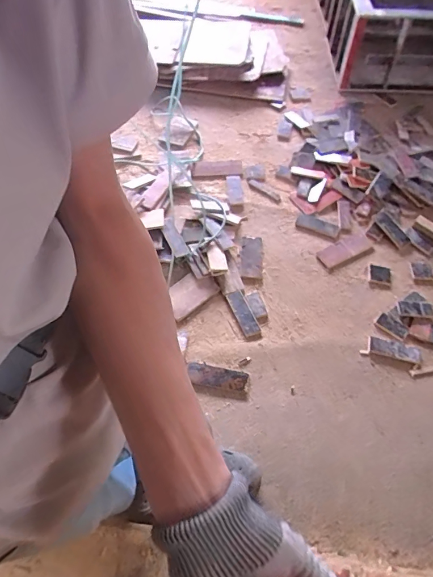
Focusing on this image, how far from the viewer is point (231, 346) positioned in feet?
4.794

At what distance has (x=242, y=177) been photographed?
1848mm

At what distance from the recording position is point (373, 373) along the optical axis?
1.398 m

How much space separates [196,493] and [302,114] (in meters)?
1.963

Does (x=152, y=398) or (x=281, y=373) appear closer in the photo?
(x=152, y=398)

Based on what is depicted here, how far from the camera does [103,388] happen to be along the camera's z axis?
350 millimetres

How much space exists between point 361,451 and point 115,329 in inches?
46.96

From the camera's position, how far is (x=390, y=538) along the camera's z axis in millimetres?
1128

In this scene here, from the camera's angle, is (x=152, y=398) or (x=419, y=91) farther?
(x=419, y=91)

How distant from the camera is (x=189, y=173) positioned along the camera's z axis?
1.822m

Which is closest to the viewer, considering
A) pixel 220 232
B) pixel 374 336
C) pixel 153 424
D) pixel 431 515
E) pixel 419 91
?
pixel 153 424

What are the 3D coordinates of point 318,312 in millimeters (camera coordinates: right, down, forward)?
(387, 93, 1523)

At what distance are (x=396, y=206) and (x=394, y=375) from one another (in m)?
0.745

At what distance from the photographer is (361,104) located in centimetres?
200.9

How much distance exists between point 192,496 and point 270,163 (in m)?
1.753

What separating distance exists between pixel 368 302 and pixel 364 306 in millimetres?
21

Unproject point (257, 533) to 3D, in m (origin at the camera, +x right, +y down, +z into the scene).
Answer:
(0.029, 0.172, 0.282)

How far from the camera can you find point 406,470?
1.236 m

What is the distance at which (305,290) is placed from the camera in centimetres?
157.3

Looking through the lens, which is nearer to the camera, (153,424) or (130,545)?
(153,424)

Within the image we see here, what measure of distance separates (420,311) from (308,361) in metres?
0.465

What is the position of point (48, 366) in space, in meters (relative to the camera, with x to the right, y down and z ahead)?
(-0.135, 0.062, 0.322)

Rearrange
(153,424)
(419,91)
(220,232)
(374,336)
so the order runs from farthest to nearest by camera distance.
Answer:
(419,91)
(220,232)
(374,336)
(153,424)
